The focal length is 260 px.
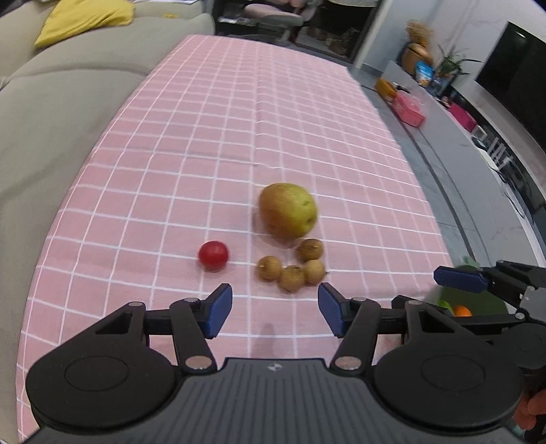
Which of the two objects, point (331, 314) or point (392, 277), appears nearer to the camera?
point (331, 314)

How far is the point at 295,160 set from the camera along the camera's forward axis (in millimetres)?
388

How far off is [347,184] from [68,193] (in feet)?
1.345

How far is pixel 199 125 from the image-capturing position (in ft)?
1.250

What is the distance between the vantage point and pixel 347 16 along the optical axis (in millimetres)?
2387

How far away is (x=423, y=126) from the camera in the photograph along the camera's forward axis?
174.3 centimetres

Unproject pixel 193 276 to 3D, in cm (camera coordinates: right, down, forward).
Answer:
(-8.1, 4.9, 24.4)

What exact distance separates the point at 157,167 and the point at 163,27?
0.862 meters

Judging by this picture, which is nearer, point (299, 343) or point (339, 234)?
point (299, 343)

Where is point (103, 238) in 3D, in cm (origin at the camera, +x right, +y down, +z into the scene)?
(-18.7, 1.2, 23.4)

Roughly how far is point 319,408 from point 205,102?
1.604ft

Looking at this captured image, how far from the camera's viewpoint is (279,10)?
5.094 feet

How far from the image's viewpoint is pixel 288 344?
22.9 cm

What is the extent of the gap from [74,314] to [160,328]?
184mm

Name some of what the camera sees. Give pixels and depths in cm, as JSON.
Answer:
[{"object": "green dish", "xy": [477, 301], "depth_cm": 26.2}]

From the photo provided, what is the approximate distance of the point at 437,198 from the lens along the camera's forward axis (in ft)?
4.091

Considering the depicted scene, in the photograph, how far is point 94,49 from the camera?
0.489 meters

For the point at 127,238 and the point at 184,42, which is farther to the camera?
the point at 184,42
